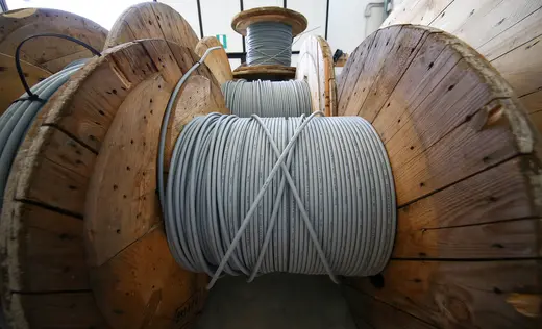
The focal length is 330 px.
<question>Give me the width of the wooden cable reel near [267, 17], please. Roughly is fine.</question>
<answer>roughly 0.5 metres</answer>
<question>Compute the depth of the gray cable coil near [275, 208] in camera coordinates. Roughly is fine.</question>
<answer>Close to 0.8 metres.</answer>
<question>I want to know how far the wooden cable reel near [267, 17] is from the camera. Roughly is fine.</question>
<answer>Somewhere near 2.2 metres.</answer>
<question>Range to the wooden spool flange near [318, 74]? Roughly is fine.</question>
<answer>The camera is 1.5 metres from the wooden spool flange near [318, 74].</answer>
<question>Whats the length of the gray cable coil near [275, 208]
Roughly is fine.</question>
<answer>Roughly 0.5 metres at its longest.</answer>
